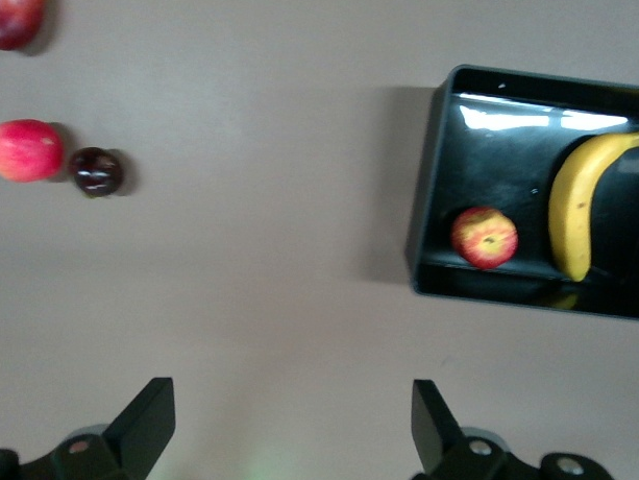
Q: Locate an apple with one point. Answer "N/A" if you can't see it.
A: column 484, row 238
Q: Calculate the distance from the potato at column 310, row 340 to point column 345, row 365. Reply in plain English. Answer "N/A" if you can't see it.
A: N/A
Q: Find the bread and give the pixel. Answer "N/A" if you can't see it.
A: N/A
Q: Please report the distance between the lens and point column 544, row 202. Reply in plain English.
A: About 0.517m.
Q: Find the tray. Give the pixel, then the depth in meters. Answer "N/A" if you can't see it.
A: column 424, row 200, 0.429m
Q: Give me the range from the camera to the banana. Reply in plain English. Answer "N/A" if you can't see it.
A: 0.474m from the camera.
